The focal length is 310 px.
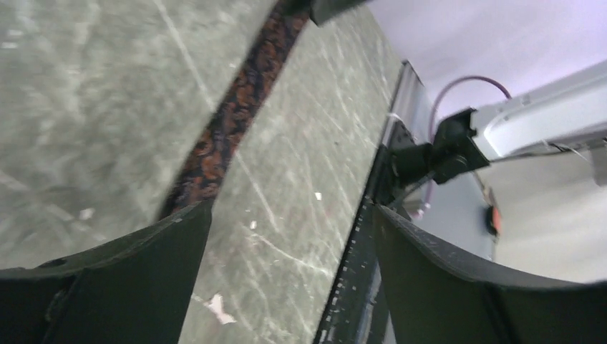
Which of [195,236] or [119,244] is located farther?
[195,236]

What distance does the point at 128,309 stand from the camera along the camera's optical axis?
8.2cm

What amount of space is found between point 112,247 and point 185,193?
17.2 cm

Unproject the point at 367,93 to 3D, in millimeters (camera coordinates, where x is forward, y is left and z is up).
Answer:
(533, -112, 139)

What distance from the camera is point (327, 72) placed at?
45.9cm

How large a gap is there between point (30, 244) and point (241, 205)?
0.16m

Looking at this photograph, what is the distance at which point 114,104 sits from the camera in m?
0.24

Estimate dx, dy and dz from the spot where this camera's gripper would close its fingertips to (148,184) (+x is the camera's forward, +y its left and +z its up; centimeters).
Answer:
(9.9, 11.9, 0.9)

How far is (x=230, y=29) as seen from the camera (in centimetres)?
34.3

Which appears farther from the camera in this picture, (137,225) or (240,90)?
(240,90)

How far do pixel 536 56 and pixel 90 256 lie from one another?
0.74 m

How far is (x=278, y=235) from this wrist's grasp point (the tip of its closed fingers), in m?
0.19

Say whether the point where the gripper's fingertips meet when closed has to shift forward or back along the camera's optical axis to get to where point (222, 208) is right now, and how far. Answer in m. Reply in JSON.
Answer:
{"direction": "forward", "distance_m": 0.142}

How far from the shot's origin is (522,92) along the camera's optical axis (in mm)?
635

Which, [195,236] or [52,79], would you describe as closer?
[195,236]

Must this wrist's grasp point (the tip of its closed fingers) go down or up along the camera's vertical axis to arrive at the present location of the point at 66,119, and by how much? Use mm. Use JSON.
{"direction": "up", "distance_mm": 56}

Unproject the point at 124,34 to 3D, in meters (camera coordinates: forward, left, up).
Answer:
(0.259, 0.151, 0.118)

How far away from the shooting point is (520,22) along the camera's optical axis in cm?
54.4

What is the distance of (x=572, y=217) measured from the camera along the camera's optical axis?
3.549 ft

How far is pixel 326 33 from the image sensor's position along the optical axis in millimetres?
479

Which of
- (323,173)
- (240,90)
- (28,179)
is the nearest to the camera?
(28,179)

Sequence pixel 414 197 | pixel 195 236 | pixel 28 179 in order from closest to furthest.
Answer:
pixel 195 236
pixel 28 179
pixel 414 197

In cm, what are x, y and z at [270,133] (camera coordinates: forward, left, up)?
(35.4, 3.7, 4.6)

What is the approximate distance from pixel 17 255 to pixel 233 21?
29.1 cm

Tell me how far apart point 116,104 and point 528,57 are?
27.15 inches

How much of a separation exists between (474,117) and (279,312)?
358mm

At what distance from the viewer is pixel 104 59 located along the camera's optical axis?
9.59 inches
